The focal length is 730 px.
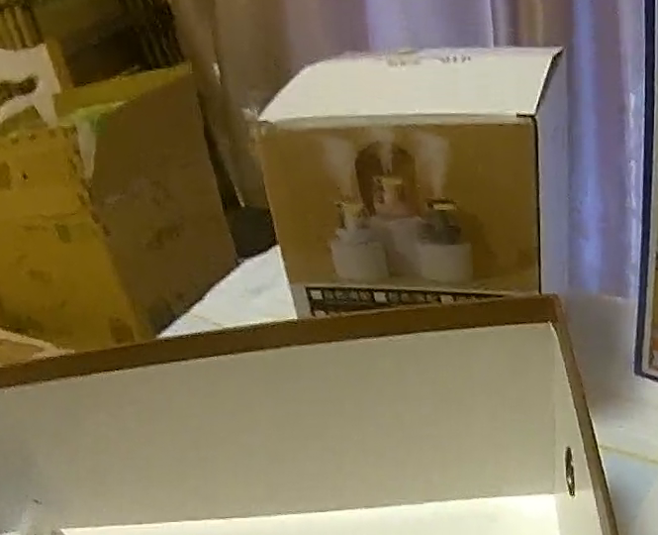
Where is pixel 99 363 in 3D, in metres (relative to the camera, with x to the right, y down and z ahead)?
(-0.106, 0.039, 0.328)

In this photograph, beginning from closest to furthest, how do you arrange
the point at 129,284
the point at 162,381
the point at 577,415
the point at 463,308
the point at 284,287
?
the point at 577,415 → the point at 463,308 → the point at 162,381 → the point at 284,287 → the point at 129,284

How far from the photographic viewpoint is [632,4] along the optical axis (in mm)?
1116

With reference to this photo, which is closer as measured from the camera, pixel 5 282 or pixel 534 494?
pixel 534 494

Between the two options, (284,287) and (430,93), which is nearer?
(430,93)

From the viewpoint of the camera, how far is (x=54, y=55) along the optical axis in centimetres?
142.9

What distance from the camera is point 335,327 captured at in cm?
30.6

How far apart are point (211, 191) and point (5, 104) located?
0.501m

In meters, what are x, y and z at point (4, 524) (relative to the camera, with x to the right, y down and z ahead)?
(-0.201, 0.139, 0.396)

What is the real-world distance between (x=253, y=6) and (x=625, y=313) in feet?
4.519

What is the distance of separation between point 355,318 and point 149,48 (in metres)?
1.708

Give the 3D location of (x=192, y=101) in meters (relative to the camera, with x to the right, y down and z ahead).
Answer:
(-0.223, -0.271, 1.163)

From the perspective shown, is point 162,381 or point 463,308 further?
point 162,381

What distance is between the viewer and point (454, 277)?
0.351 m

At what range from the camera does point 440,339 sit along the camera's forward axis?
0.302 m

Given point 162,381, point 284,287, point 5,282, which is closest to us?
point 162,381

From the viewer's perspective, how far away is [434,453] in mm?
333

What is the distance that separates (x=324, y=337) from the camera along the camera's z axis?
1.013 ft

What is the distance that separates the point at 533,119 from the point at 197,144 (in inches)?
37.41

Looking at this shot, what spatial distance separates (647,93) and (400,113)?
0.120 metres

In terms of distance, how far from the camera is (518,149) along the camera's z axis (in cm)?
30.9

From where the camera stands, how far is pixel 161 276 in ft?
3.826

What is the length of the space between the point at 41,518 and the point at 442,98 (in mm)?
310
